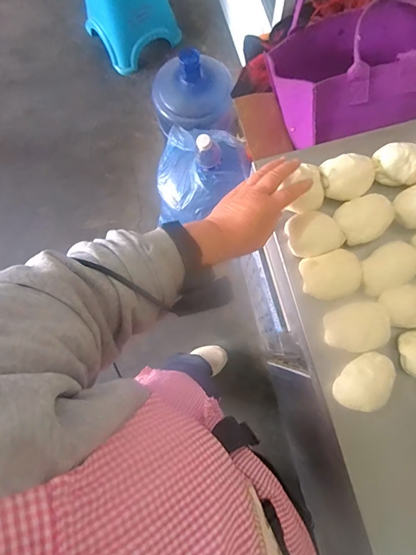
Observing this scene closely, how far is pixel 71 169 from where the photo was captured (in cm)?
146.3

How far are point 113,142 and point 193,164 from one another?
2.087ft

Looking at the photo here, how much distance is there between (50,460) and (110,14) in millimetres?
1591

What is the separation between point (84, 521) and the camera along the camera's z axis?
165 mm

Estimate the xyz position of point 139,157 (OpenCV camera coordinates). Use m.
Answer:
(-0.261, -0.454, 1.458)

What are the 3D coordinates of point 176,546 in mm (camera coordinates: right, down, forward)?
(-15, 131, 187)

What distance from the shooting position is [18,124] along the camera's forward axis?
1491 millimetres

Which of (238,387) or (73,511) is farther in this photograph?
(238,387)

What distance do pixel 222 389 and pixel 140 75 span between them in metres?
1.27

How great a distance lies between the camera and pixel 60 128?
4.915ft

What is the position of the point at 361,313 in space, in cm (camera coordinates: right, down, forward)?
(19.3, 4.6, 48.4)

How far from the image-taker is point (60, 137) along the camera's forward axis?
58.66 inches

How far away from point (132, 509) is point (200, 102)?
3.683ft

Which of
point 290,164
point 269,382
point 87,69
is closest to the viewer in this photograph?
point 290,164

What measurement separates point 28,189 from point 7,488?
1478mm

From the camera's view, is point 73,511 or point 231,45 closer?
point 73,511

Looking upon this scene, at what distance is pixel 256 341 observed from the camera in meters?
1.26

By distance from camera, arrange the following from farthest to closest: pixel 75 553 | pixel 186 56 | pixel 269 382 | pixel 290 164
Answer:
pixel 269 382 > pixel 186 56 > pixel 290 164 > pixel 75 553

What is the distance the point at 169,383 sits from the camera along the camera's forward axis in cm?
57.7

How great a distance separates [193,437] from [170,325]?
1.10 m

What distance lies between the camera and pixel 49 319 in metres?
0.27

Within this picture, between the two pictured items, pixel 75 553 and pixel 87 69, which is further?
pixel 87 69

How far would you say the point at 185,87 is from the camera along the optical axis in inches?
42.70
